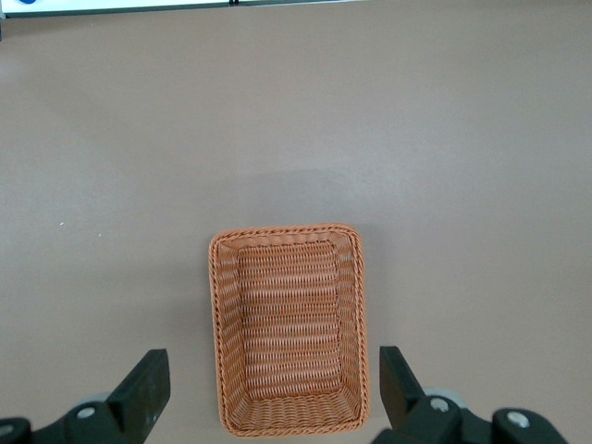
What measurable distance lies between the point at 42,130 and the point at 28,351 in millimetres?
396

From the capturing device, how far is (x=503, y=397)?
2.073ft

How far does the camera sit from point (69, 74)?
0.624 meters

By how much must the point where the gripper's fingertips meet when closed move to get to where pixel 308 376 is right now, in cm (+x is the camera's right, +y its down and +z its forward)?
(2.9, 21.2, 47.1)

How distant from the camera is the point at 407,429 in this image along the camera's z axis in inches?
3.56

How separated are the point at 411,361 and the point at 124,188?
1.947 feet

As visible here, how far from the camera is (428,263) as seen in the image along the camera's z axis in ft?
2.055

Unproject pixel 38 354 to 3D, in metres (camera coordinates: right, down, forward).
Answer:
(-0.469, 0.237, 0.640)

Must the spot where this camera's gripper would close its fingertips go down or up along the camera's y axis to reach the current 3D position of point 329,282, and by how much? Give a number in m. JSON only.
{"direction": "down", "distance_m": 0.044}

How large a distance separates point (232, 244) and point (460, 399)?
487mm

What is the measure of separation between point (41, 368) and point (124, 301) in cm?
19.7

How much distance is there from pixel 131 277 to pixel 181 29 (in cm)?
44.6

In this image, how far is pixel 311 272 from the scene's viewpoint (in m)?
0.627

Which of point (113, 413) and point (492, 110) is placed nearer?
point (113, 413)

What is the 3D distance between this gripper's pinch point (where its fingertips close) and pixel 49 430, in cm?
8.6

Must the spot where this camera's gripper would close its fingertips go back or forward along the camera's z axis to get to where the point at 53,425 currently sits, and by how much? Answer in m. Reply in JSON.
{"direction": "back", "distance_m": 0.060}

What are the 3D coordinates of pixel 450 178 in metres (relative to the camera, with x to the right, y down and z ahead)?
(0.266, -0.079, 0.621)

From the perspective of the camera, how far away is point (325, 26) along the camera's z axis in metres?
0.614

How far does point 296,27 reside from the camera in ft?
2.019

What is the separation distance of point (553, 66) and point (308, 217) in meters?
0.496

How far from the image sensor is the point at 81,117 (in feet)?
2.055

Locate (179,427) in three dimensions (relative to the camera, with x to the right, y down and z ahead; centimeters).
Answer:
(-21.3, 36.9, 64.0)

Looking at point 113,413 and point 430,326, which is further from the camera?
point 430,326

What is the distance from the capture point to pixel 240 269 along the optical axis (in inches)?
24.77

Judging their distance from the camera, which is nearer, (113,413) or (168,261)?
(113,413)
